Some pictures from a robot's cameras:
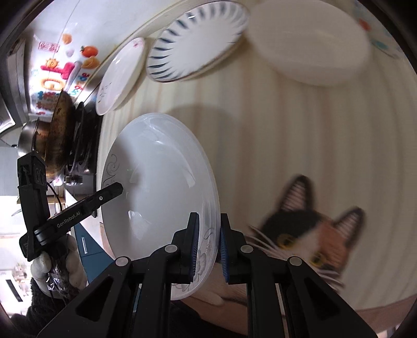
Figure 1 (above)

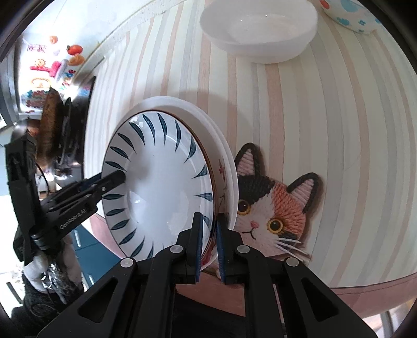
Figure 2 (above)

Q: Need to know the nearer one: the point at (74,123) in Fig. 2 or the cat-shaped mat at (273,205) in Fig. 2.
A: cat-shaped mat at (273,205) in Fig. 2
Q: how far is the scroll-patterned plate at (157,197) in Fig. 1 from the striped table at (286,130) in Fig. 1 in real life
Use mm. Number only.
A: 162
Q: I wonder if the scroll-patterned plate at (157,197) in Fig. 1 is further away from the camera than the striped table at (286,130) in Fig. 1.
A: yes
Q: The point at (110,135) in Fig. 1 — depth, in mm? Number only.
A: 306
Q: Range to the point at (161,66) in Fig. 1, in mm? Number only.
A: 210
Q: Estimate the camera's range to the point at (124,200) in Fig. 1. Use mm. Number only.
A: 209
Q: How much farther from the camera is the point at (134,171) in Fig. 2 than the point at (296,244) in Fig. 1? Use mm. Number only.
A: 35
